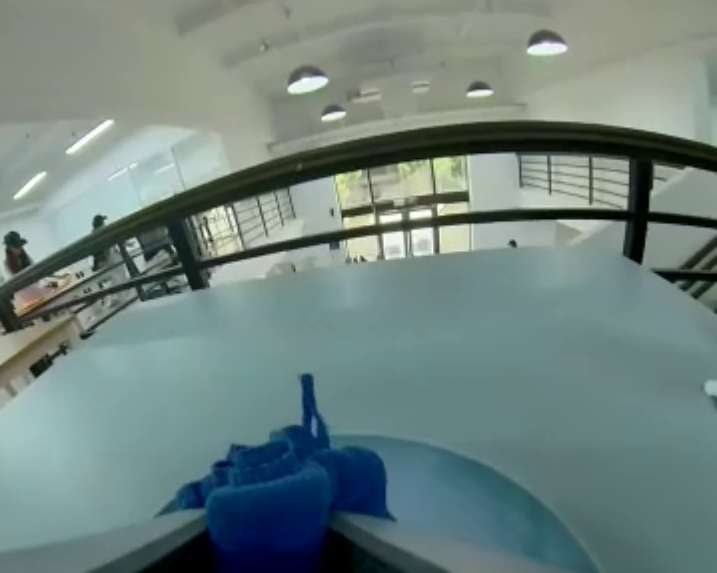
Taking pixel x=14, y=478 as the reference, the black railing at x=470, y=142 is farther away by 64.9 cm.
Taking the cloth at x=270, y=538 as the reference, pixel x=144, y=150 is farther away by 428.6 cm.
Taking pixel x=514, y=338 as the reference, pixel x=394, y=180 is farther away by 681.5 cm.
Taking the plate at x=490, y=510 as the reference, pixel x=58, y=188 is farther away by 365.7 cm.
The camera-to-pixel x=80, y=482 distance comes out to 15.8 cm.
